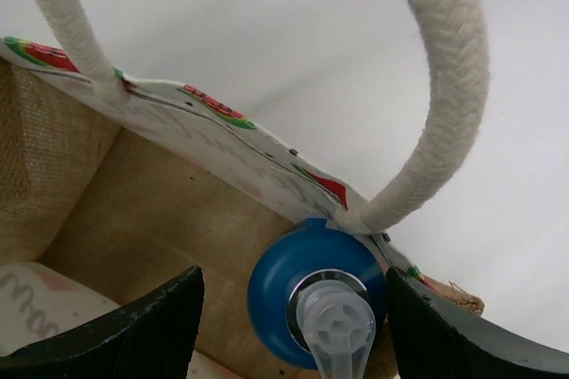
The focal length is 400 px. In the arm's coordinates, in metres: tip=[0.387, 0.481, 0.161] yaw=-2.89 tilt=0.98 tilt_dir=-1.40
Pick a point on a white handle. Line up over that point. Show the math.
White handle: pixel (444, 0)
Where the gripper would land: (292, 273)
Offset right in the picture ≈ 0.012 m
Offset up in the picture ≈ 0.043 m
Picture right, in the arm's axes = (cos(yaw), sin(yaw)) = (cos(-2.89), sin(-2.89)) = (-0.969, -0.249)
Picture up, in the arm's axes = (-sin(yaw), cos(yaw)) = (0.249, -0.969)
Move = offset right × picture right + offset up × picture up = 0.012 × (-0.969, -0.249) + 0.043 × (0.249, -0.969) = (-0.001, -0.045) m
New position = tip + move = (0.387, 0.481) + (-0.001, -0.045) = (0.386, 0.436) m
Distance to move = √((-0.001)² + (-0.045)²) = 0.045 m
Lined up to begin with (within 0.02 m)? 0.045 ≥ 0.02, so no
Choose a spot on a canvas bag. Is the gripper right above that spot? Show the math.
Canvas bag: pixel (212, 208)
Where the gripper would land: (292, 273)
Offset right in the picture ≈ -0.044 m
Offset up in the picture ≈ 0.040 m
Picture right, in the arm's axes = (cos(yaw), sin(yaw)) = (cos(-2.89), sin(-2.89)) = (-0.969, -0.249)
Picture up, in the arm's axes = (-sin(yaw), cos(yaw)) = (0.249, -0.969)
Move = offset right × picture right + offset up × picture up = -0.044 × (-0.969, -0.249) + 0.040 × (0.249, -0.969) = (0.053, -0.028) m
New position = tip + move = (0.387, 0.481) + (0.053, -0.028) = (0.440, 0.453) m
Distance to move = √(0.053² + (-0.028)²) = 0.060 m
Lined up (within 0.02 m)? 0.060 ≥ 0.02, so no
